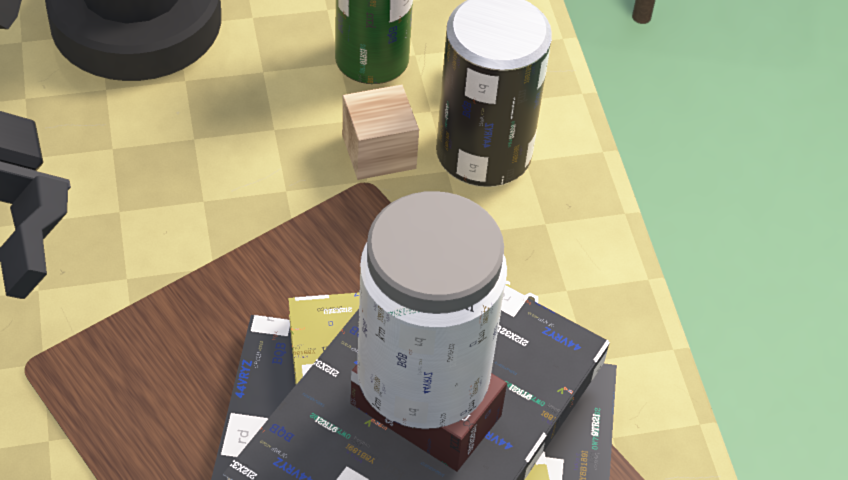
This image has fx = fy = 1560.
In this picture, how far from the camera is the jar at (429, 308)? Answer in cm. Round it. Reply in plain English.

The jar at (429, 308) sits about 74 cm away.

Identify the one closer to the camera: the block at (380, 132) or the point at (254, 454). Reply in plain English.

The point at (254, 454) is nearer the lens.

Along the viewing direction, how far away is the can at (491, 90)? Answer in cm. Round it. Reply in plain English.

97 cm, roughly.

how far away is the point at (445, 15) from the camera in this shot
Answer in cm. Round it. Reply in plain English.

Around 115 cm.

